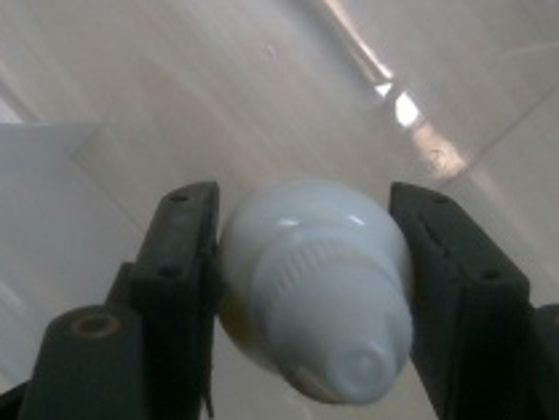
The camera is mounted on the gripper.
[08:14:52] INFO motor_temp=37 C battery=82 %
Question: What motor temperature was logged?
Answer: The logged motor temperature was 37 C.

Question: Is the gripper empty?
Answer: No, it's holding something.

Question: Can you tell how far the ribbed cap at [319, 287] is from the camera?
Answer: 2.9 in

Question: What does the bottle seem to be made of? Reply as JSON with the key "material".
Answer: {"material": "plastic"}

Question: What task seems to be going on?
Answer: A gripper seems to be picking up or moving a small white bottle.

